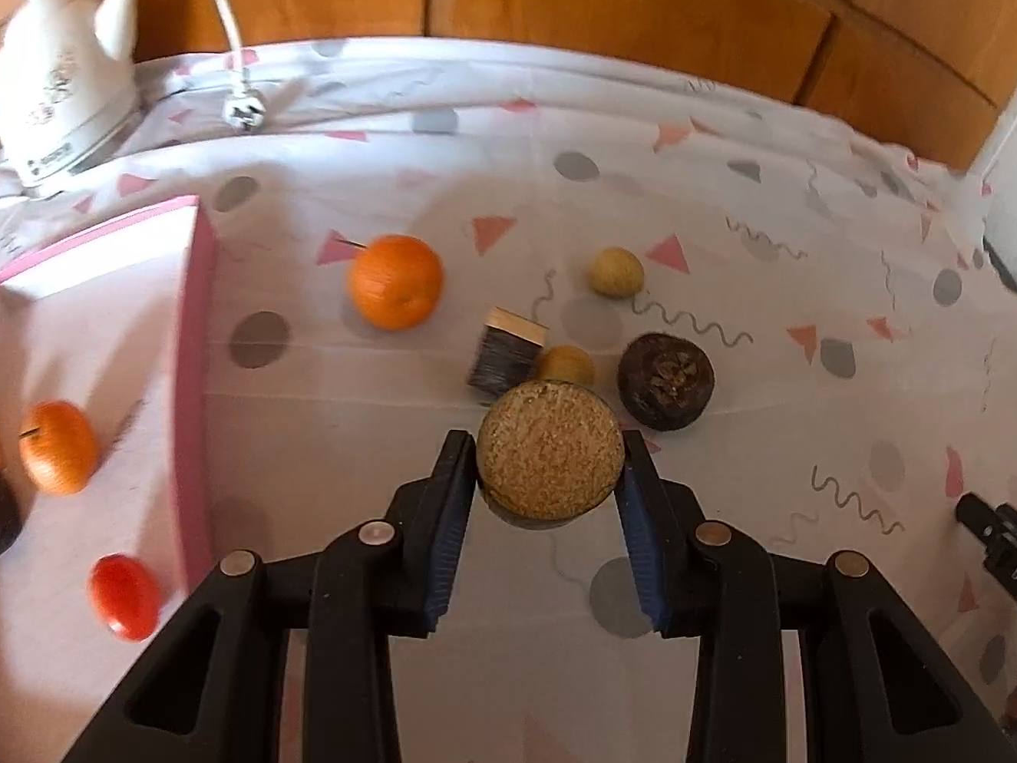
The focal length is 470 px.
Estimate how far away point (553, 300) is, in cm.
23.0
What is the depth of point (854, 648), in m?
0.043
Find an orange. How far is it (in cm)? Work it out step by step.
Position in the image: (398, 271)
Endpoints: (348, 282), (442, 282)
Apparent span = 442 − 348 = 94 px
Actual span ≈ 3.9 cm
Distance from the camera = focal length × actual span / apparent span = 470 × 3.9 / 94 = 19.5 cm
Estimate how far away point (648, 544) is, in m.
0.077
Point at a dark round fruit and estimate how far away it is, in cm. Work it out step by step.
Position in the image: (667, 378)
Endpoints: (619, 361), (708, 402)
Apparent span = √((708 − 619)² + (402 − 361)²) = 98 px
Actual span ≈ 4.1 cm
Distance from the camera = focal length × actual span / apparent span = 470 × 4.1 / 98 = 19.7 cm
